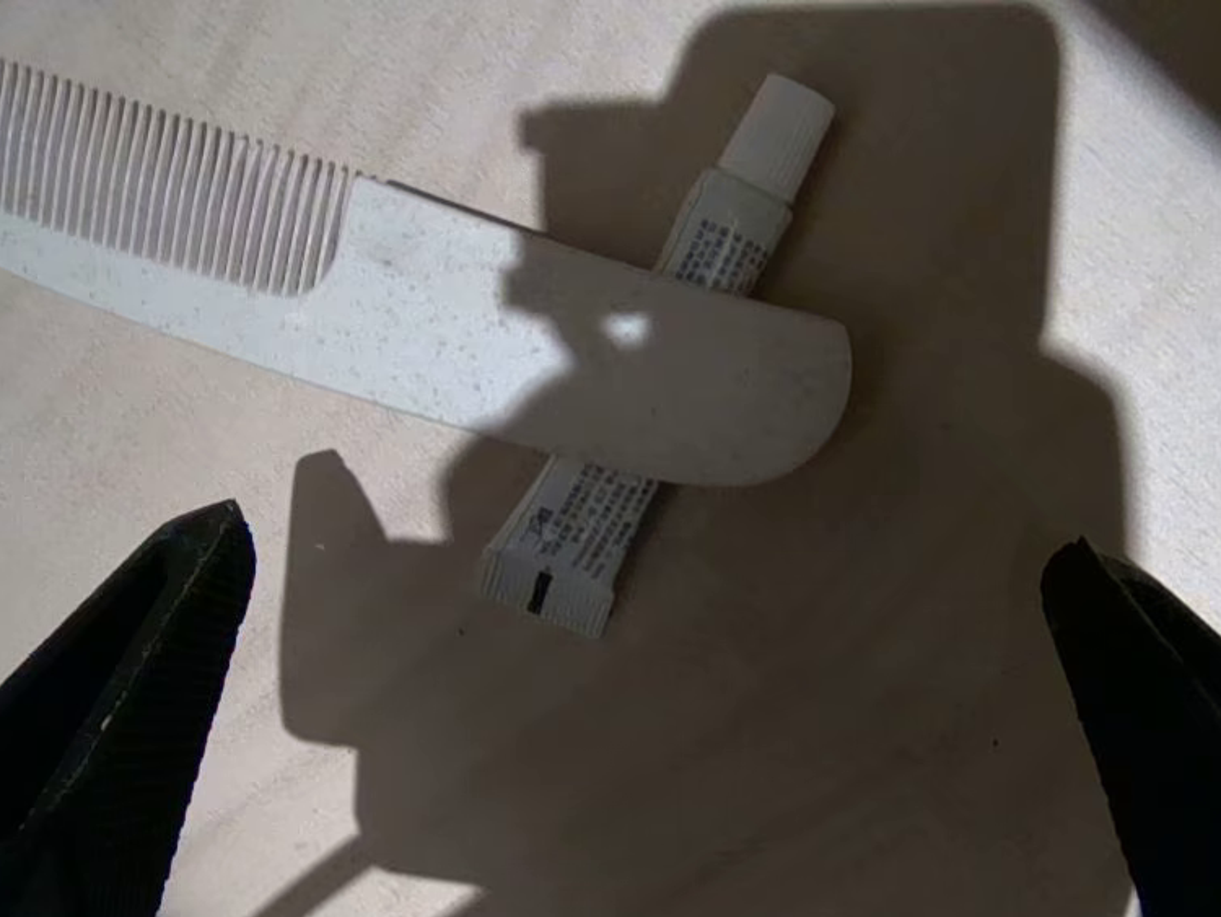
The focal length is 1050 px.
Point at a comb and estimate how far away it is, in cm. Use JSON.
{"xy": [300, 277], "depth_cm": 13.5}
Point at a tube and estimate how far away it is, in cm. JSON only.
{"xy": [590, 518], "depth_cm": 13.6}
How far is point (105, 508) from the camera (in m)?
0.15
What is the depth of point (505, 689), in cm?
14.5
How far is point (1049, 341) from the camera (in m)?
0.12
